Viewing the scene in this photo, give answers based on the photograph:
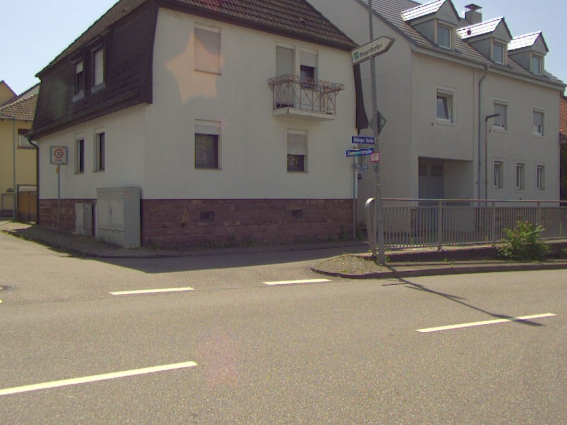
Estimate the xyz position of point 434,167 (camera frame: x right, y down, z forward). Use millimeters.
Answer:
(7336, -2178, 26320)

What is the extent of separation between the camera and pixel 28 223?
20.3m

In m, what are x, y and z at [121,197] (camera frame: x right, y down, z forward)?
(-4.56, -0.41, 14.01)

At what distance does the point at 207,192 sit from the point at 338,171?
588 centimetres

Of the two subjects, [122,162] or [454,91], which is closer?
[122,162]

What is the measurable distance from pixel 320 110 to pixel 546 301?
34.3ft

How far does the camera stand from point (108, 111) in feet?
52.0

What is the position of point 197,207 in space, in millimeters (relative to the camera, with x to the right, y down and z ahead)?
(-2653, -157, 15483)

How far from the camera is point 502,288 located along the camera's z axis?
1005 cm

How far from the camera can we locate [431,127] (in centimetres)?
2346

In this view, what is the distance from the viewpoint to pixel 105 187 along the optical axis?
14.7 meters

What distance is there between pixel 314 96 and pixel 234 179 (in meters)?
4.63

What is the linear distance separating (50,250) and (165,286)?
6.70m

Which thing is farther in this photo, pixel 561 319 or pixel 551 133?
pixel 551 133

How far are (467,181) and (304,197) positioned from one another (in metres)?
10.8

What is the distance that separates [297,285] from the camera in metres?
9.05

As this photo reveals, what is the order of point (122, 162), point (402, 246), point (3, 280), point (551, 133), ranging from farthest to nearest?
point (551, 133) → point (122, 162) → point (402, 246) → point (3, 280)

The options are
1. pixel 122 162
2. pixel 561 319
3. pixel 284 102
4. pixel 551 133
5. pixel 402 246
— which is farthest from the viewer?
pixel 551 133

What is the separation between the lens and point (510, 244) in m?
15.8

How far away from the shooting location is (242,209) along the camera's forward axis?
16635 millimetres

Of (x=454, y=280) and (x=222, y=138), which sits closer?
(x=454, y=280)

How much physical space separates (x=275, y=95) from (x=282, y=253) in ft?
20.2

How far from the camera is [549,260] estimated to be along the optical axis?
50.6ft
